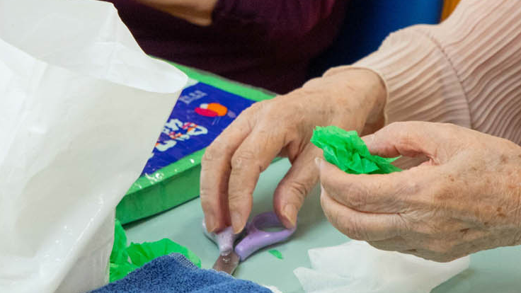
How far do you reckon the blue towel at pixel (190,286) is from the purple handled scissors at pixel (248,240) in cm? A rough figure will do.
19 centimeters
How far do you reckon pixel (82,172) is from pixel (474,187) in cm? A rough figure will do.
30 centimeters
How far do you reckon pixel (405,92) is from pixel (8,141) in cm? A rough figure will do.
57 centimeters
